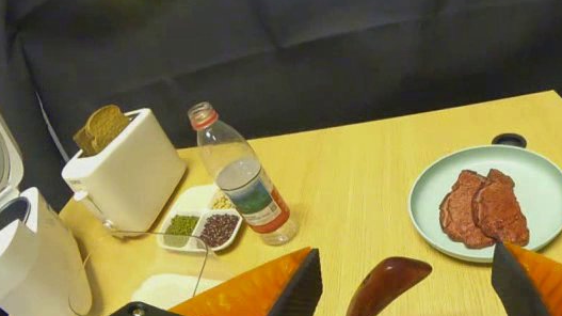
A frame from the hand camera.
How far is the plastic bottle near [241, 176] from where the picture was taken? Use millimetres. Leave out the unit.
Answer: 404
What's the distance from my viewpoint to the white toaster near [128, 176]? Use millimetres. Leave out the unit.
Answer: 575
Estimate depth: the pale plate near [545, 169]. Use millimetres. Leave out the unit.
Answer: 343
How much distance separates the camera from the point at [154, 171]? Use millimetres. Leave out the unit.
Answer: 638
